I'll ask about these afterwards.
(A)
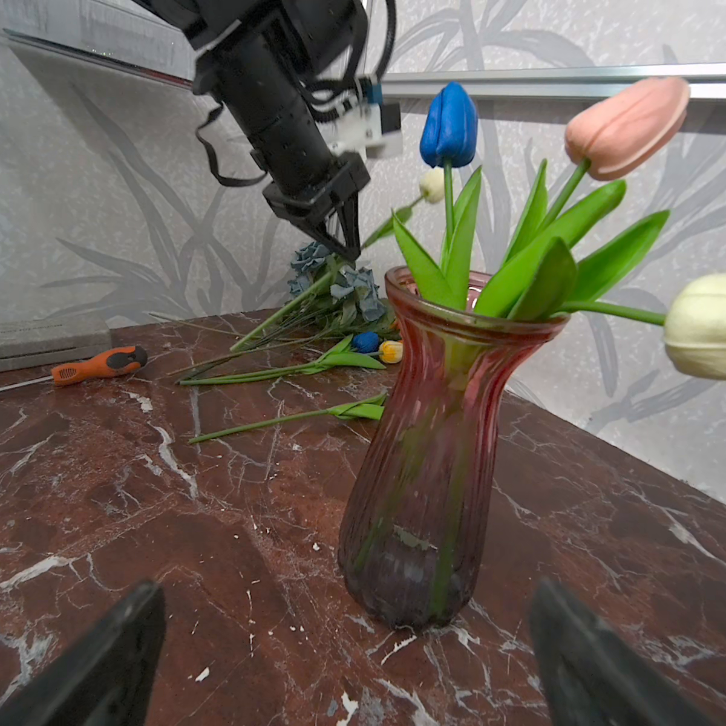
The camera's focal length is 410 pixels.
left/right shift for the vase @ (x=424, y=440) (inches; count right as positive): 1.9
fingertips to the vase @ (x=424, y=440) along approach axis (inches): 5.0
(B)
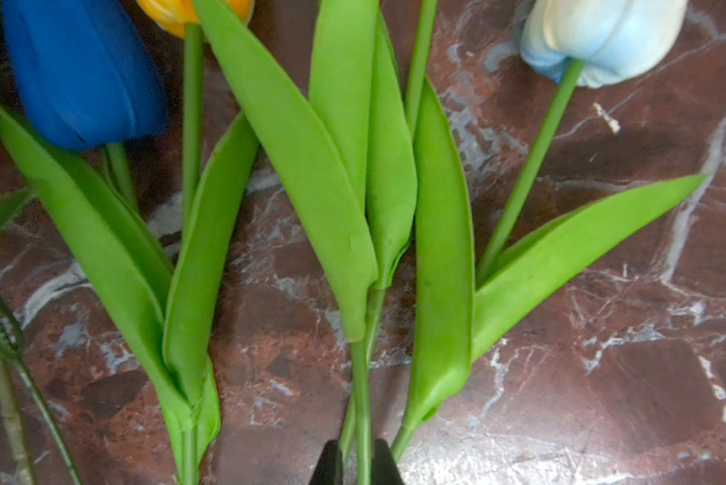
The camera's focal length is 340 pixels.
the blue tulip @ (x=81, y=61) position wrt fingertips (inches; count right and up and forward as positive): [-2.7, 3.6, 1.6]
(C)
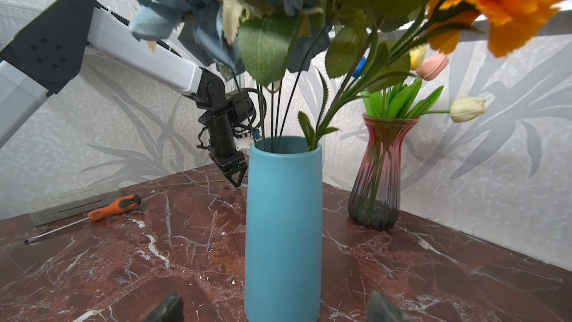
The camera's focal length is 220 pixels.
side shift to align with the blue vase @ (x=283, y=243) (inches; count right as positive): 0.5
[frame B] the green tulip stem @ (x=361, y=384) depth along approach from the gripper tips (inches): 0.9
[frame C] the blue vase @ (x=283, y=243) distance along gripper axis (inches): 4.3
